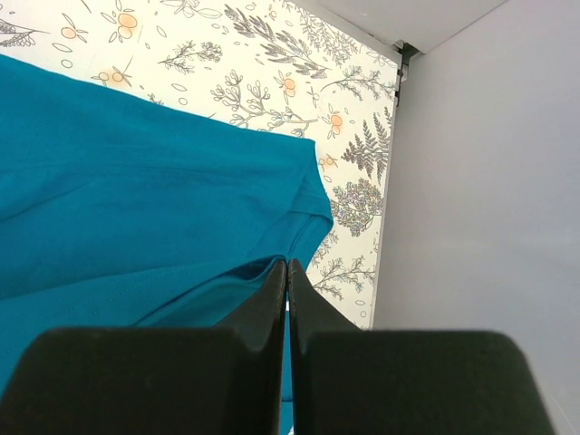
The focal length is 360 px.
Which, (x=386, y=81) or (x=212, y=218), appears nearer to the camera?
(x=212, y=218)

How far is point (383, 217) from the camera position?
38.3 cm

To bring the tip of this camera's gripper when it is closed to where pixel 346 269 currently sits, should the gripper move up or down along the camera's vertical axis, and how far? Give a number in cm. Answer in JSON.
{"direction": "down", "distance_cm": 2.6}

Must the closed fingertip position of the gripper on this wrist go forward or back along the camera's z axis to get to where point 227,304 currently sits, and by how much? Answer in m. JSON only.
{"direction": "forward", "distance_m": 0.106}

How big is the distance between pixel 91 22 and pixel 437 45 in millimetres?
356

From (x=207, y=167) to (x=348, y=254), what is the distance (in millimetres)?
153

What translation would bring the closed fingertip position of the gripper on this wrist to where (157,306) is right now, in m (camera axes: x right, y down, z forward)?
(-0.088, 0.038, 0.089)

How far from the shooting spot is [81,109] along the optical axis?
234 millimetres

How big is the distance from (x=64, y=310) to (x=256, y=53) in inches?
9.89

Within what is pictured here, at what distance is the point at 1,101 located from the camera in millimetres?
215

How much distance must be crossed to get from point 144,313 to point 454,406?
0.780 ft

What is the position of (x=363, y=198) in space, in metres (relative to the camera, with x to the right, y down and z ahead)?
(0.073, -0.023, 0.354)

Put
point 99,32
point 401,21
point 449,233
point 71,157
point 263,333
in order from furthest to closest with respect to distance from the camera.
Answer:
point 401,21 > point 449,233 > point 99,32 > point 71,157 > point 263,333

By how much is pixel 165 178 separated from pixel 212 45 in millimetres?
124

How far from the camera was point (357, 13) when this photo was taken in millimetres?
385

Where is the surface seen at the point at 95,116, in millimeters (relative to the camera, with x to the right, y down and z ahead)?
(-131, -71, 238)

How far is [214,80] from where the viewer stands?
11.48 inches

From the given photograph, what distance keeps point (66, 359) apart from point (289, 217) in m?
0.27

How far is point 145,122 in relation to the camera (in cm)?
25.3

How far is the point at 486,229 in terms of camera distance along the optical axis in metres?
0.30

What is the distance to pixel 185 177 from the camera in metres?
0.26

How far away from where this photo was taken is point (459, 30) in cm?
38.5

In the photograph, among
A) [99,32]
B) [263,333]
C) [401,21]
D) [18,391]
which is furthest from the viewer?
[401,21]

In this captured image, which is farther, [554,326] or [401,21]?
[401,21]

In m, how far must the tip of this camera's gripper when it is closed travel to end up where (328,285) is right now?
0.18

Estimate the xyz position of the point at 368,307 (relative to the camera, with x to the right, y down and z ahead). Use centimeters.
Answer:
(7.5, 8.2, 34.0)

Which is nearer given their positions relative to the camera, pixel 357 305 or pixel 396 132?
pixel 357 305
